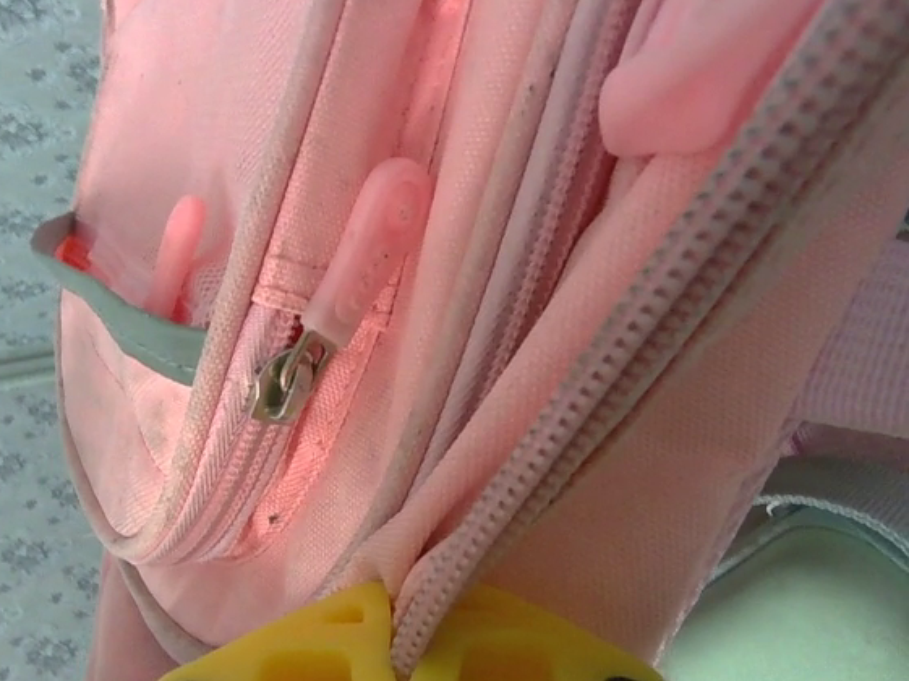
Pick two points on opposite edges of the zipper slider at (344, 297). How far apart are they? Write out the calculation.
True span ~ 5.0 cm
Edge pixels: (275, 422), (418, 166)
Apparent span = sqrt((418 - 275)**2 + (422 - 166)**2) = 293 px
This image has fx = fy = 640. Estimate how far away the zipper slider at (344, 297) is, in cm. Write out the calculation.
Distance from the camera = focal length * true span / apparent span = 640 * 5.0 / 293 = 10.9 cm
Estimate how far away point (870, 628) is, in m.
0.122
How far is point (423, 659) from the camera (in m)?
0.068
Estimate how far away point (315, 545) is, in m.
0.119
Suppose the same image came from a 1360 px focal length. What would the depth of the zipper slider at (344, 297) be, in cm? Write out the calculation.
Distance from the camera = focal length * true span / apparent span = 1360 * 5.0 / 293 = 23.2 cm
